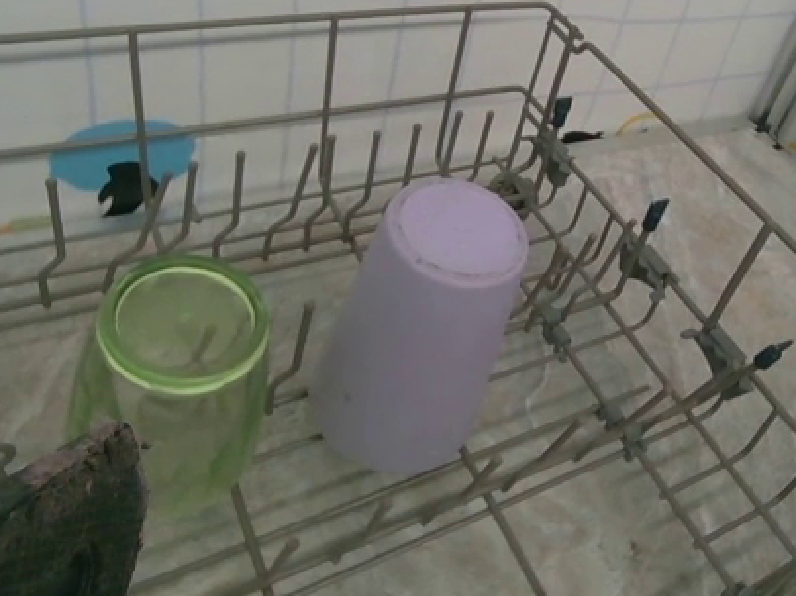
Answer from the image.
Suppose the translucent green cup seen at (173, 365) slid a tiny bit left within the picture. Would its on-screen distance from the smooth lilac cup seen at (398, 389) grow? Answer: yes
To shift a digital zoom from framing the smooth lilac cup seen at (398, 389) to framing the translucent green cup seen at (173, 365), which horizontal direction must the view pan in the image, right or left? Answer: left
